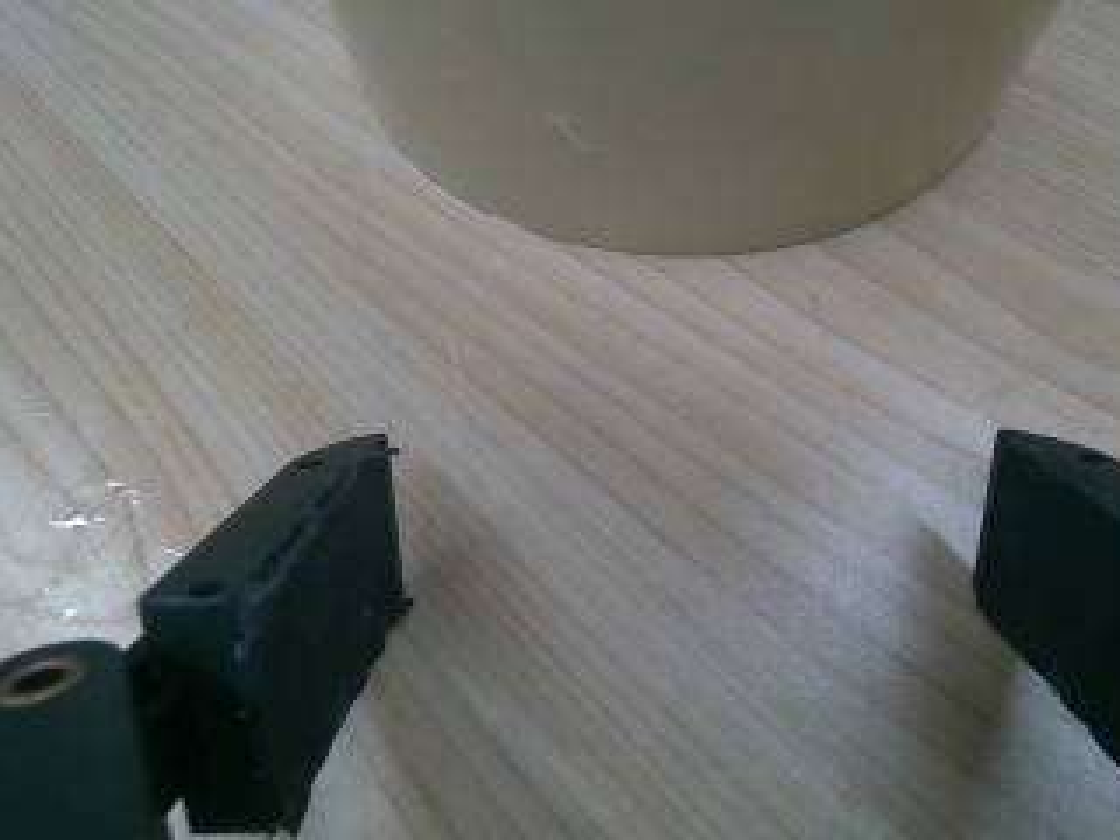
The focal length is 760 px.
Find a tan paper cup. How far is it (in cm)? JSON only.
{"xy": [666, 127], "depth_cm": 10.6}
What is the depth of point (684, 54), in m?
0.10
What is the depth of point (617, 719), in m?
0.09
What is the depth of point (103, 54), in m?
0.16
